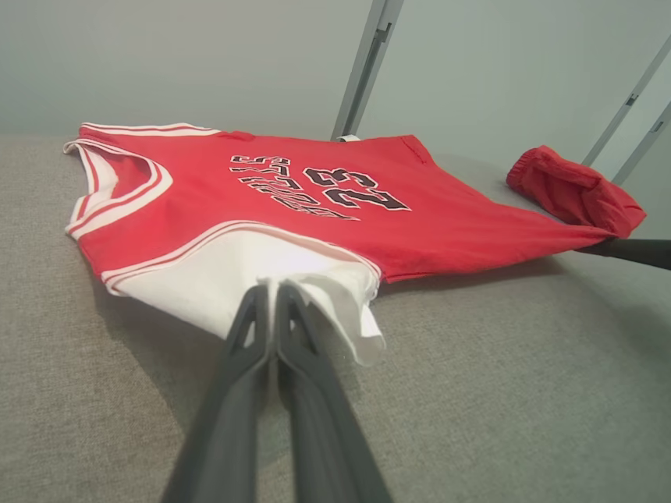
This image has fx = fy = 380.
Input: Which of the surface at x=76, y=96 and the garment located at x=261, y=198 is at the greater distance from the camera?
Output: the surface at x=76, y=96
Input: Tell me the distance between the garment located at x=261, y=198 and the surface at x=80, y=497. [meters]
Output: 0.221 meters
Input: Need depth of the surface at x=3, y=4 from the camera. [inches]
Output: 17.9 inches
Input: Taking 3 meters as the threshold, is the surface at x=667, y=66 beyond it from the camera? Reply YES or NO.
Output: NO
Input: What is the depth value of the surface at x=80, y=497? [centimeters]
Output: 12.2 centimeters
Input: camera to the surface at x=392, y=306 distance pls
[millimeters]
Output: 260 millimeters
